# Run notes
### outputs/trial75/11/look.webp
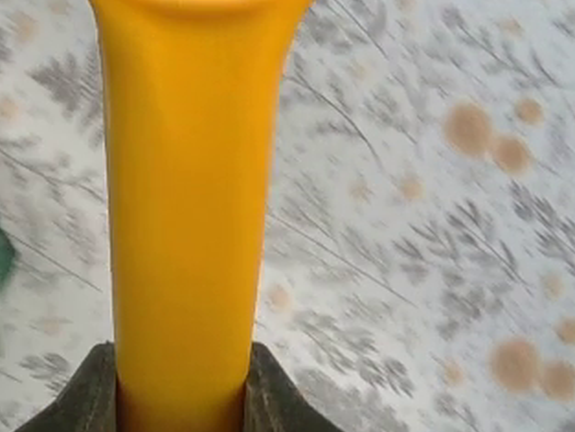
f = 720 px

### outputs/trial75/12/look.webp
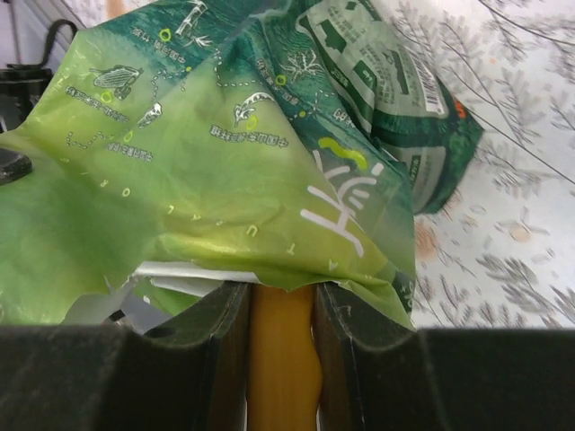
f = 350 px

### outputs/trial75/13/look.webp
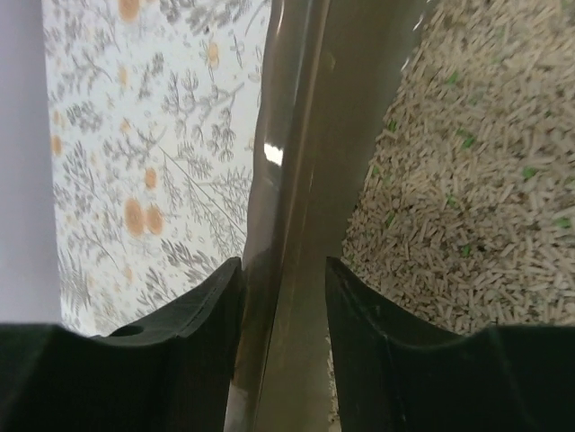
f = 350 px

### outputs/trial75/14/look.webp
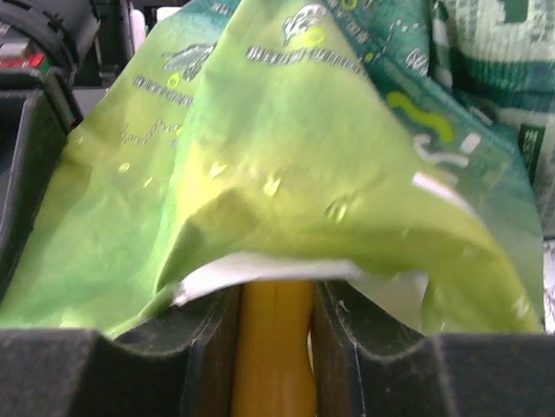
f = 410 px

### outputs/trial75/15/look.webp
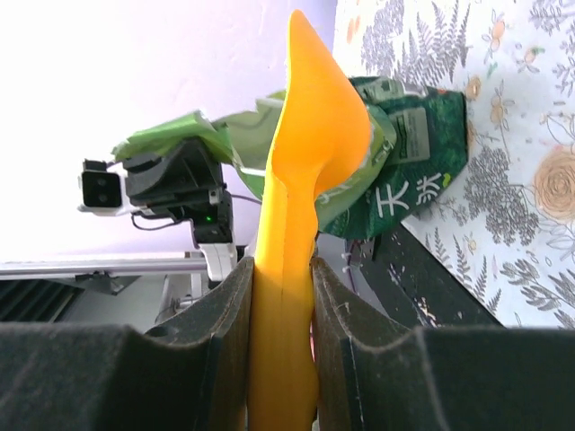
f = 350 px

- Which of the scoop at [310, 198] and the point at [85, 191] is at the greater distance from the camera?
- the point at [85, 191]
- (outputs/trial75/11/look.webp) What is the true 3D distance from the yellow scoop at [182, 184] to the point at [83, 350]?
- ~403 millimeters
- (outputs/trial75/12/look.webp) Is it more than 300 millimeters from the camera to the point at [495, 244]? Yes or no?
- no
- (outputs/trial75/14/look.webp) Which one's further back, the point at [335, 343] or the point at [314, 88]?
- the point at [314, 88]
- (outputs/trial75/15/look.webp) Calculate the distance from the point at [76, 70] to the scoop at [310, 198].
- ~811 millimeters
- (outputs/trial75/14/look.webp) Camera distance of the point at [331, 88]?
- ~111 millimeters
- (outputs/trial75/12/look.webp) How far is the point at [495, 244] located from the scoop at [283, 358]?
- ~177 millimeters
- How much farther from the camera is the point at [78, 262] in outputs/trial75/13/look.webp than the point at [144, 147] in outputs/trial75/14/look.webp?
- 325 millimeters
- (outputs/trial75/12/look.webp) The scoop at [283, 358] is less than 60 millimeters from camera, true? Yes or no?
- no
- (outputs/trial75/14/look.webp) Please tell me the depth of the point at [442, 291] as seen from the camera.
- ~107 millimeters
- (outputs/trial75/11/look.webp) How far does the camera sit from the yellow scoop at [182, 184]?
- ~96 millimeters
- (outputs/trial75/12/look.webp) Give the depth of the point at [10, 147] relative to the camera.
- ~147 millimeters
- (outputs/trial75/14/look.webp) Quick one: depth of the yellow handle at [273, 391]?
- ~100 millimeters
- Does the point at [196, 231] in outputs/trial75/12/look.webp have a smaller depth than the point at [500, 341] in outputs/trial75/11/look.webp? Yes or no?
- yes
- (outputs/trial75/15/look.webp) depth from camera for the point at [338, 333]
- ~73 millimeters
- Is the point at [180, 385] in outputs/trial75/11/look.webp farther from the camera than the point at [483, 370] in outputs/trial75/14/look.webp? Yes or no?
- yes
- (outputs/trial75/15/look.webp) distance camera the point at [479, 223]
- ~278 millimeters
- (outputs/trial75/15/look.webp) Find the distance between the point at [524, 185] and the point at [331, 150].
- ~162 millimeters
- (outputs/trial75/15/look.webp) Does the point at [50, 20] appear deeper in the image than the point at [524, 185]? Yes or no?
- yes
